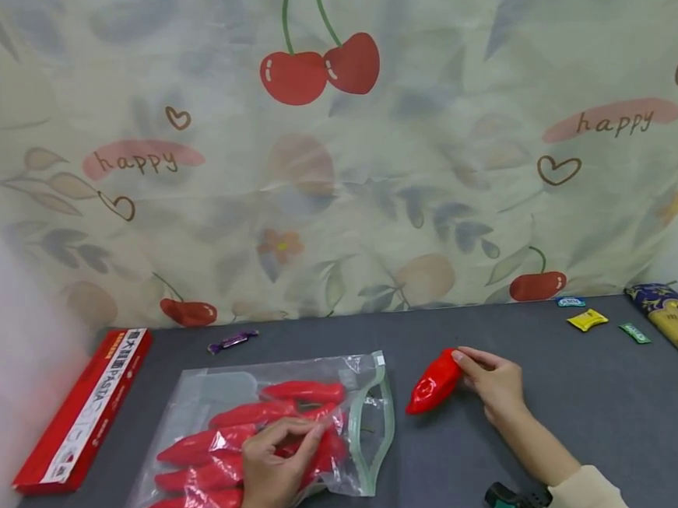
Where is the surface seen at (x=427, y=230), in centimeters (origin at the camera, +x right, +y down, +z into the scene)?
(14.2, -4.0, 61.9)

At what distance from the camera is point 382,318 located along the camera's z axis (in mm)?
716

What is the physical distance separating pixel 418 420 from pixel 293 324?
290 millimetres

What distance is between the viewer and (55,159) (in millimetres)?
520

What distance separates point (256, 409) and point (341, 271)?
0.272 metres

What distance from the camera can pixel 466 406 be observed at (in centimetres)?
54.8

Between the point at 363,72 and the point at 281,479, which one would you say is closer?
the point at 281,479

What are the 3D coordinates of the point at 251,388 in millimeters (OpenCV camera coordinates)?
(-133, 227, 581)

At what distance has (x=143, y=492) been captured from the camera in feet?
1.481

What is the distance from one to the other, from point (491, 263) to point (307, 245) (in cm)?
31.2

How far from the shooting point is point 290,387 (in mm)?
562

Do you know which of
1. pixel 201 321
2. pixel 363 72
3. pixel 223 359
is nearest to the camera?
pixel 363 72

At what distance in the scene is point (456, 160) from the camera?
1.779 feet

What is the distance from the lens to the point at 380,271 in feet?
2.179

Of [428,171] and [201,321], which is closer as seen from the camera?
[428,171]

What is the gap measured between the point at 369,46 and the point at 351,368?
464 mm

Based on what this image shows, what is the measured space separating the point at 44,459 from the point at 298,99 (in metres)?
0.597

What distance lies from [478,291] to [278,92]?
1.622ft

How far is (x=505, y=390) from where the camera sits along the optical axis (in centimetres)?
47.4

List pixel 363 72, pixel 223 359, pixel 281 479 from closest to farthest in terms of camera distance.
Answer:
pixel 281 479 < pixel 363 72 < pixel 223 359

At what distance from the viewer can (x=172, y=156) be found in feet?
1.639

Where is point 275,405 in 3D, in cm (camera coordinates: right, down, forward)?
(-8.8, 23.4, 53.1)

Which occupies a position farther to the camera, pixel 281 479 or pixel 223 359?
pixel 223 359
